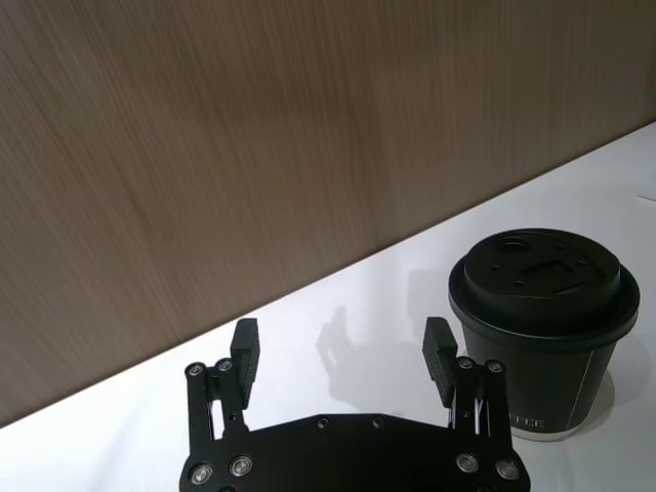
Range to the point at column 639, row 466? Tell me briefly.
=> About 8.4 in.
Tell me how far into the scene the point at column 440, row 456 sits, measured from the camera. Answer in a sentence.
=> The depth is 4.4 in.
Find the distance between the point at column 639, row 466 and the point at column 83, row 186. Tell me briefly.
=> Roughly 15.6 in in a straight line.
